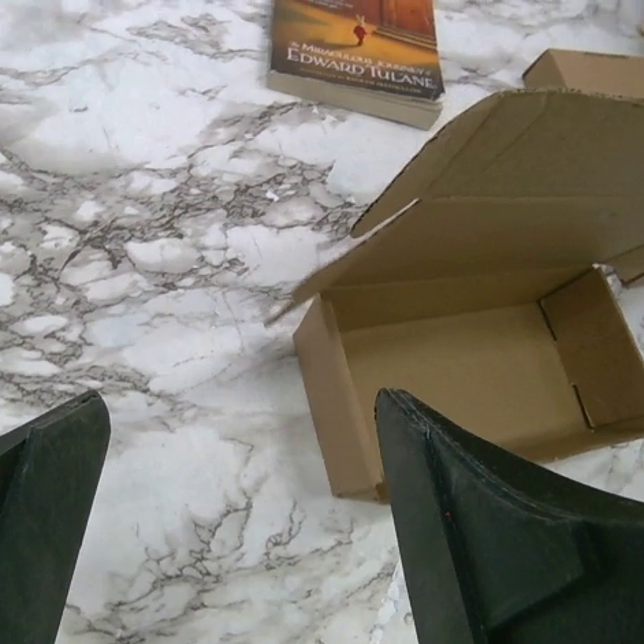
(1) Scanning the gripper right-to-left across the camera view, does it line up with the book before or after crossing where it is now?
Solution: Before.
(2) Of the gripper's left or right sides in the wrist camera view, which one lacks the book?
Solution: Left.
